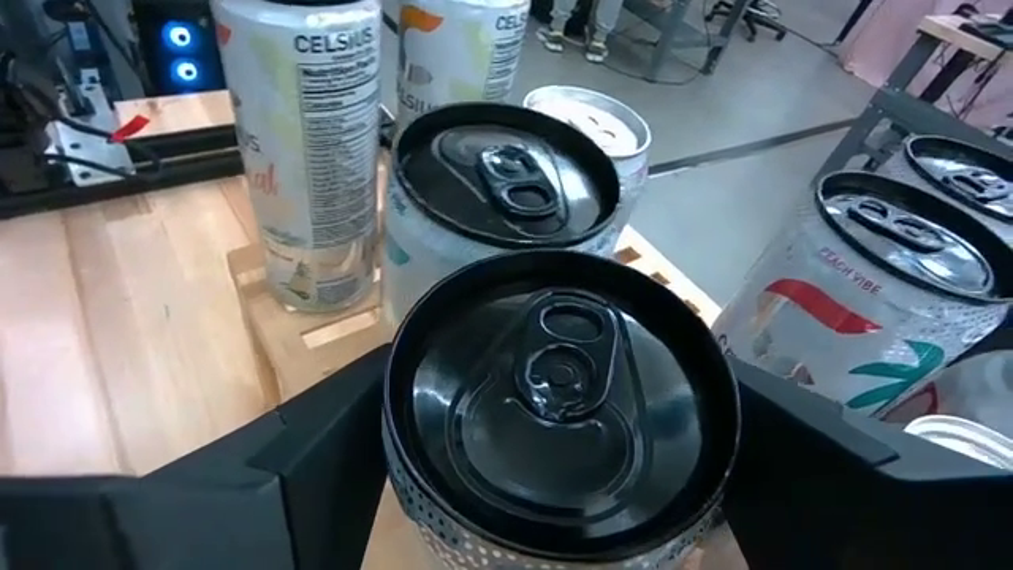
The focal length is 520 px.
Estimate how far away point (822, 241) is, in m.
0.137
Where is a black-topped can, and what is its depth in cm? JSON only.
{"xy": [557, 395], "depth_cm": 8.2}
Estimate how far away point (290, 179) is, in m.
0.205
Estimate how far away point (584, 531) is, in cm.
7.3
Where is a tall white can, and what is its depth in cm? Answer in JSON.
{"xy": [309, 151], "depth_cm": 19.8}
